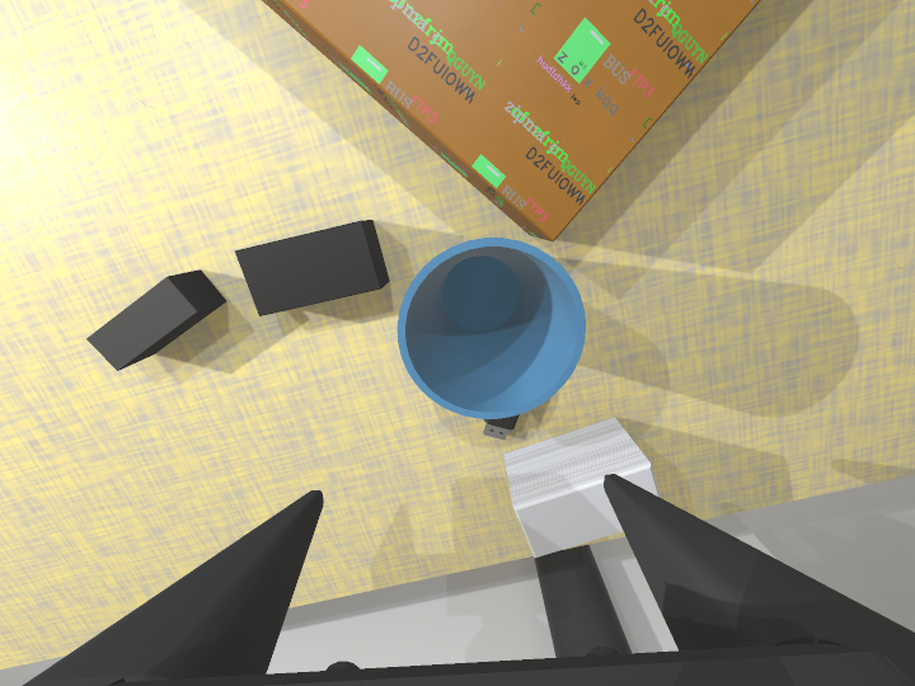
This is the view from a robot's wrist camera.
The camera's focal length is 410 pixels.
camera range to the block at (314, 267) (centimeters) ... 20.0
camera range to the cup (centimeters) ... 23.3
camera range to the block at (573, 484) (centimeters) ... 21.2
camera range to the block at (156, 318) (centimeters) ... 20.7
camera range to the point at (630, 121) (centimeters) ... 15.2
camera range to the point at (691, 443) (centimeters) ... 26.0
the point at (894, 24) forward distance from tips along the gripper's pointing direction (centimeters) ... 11.8
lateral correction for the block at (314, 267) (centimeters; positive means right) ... -7.1
